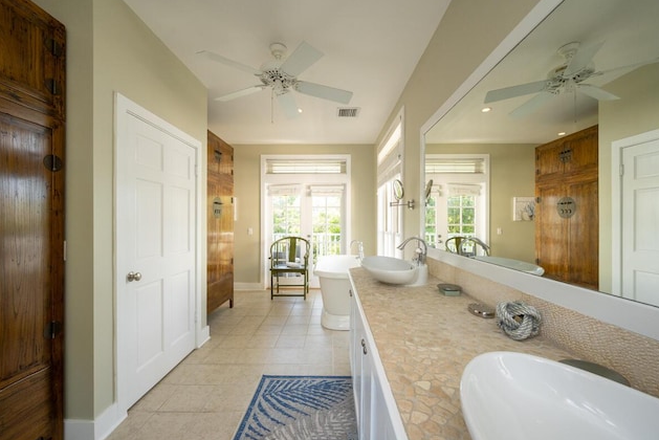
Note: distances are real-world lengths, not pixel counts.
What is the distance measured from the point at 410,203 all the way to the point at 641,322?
1783 millimetres

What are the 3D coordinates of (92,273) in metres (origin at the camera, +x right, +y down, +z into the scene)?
(-1.35, 0.31, 1.43)

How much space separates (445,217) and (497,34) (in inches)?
39.1

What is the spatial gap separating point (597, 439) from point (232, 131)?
445 cm

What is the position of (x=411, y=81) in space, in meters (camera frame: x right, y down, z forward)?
(0.79, -1.34, 2.43)

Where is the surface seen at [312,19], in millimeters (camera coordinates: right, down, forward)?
(-116, -1405, 1764)

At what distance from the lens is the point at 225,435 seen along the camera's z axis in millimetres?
1493

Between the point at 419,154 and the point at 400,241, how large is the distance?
1.06 meters

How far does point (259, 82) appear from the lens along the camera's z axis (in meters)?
2.66

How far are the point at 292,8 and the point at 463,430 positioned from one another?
87.8 inches

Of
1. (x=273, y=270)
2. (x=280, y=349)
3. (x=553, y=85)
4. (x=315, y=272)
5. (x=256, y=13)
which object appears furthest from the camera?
(x=273, y=270)

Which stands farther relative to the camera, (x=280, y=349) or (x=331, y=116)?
(x=331, y=116)

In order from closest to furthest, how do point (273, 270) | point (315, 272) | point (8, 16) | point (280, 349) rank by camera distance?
point (8, 16) → point (280, 349) → point (315, 272) → point (273, 270)

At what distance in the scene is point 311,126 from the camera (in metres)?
3.76

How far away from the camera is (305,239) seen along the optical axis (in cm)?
453

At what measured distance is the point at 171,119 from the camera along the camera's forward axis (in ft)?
6.97

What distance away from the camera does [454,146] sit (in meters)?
1.57

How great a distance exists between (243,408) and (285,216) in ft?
10.9

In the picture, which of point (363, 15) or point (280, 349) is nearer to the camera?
point (363, 15)

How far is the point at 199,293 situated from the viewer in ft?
8.41

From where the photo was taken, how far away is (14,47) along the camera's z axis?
1.20 m

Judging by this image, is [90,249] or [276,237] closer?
[90,249]

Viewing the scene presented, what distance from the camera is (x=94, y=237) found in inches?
56.7
